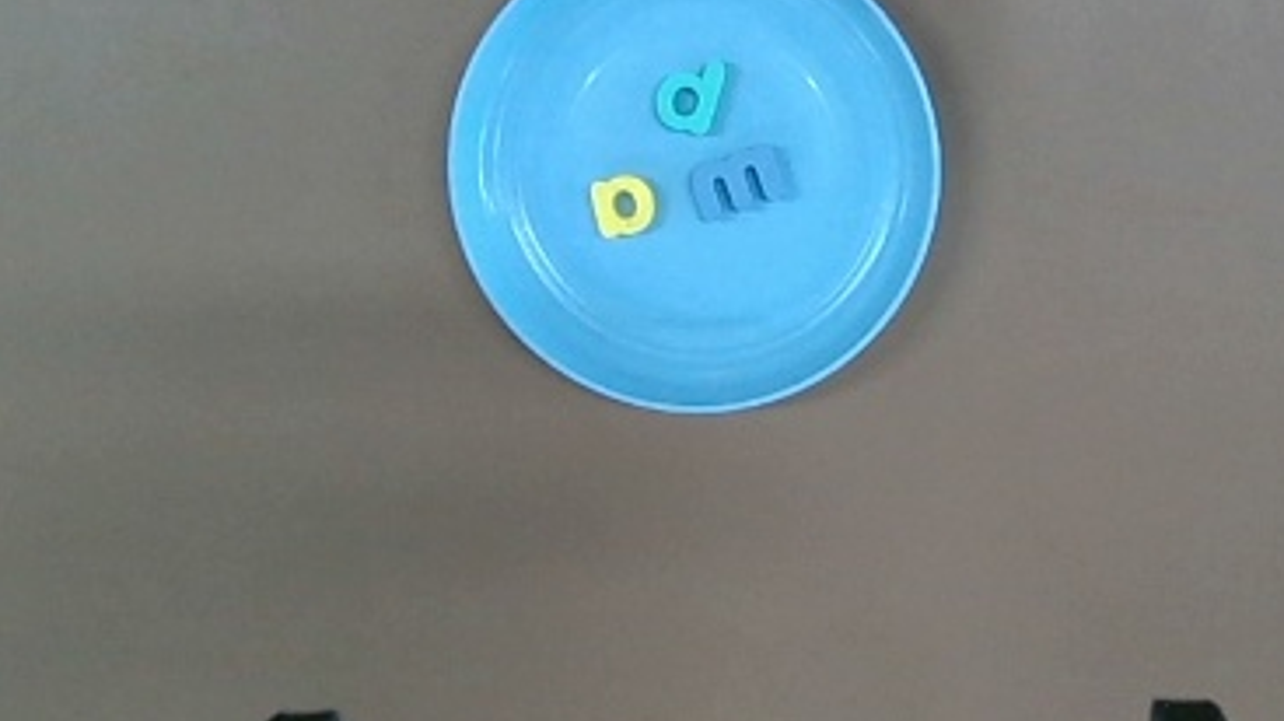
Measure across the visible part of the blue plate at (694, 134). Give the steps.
Physical size ≈ 19.9 cm
Edge pixels: (449, 168), (939, 168)
Size in pixels = 939 - 449 = 490 px
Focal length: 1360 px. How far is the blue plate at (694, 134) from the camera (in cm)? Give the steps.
Distance from the camera = focal length × physical size / size in pixels = 1360 × 19.9 / 490 = 55.2 cm
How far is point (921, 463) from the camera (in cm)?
58.1
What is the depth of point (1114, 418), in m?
0.577
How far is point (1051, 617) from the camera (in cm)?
58.9
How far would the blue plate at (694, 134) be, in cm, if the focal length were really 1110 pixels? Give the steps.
Distance from the camera = focal length × physical size / size in pixels = 1110 × 19.9 / 490 = 45.1 cm
